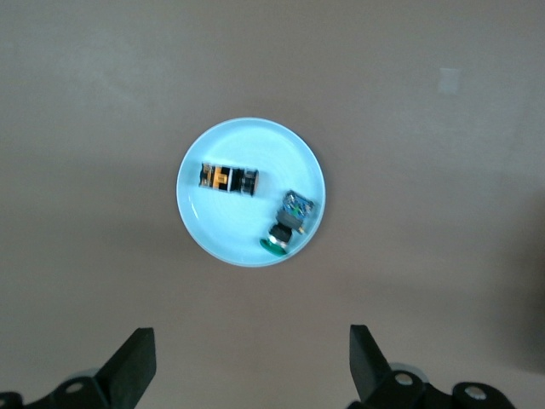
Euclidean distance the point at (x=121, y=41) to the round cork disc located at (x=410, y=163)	no round cork disc visible
lens-to-plate located at (x=243, y=239) distance	43.8 centimeters
camera depth of the point at (x=434, y=124)	39.7 centimeters
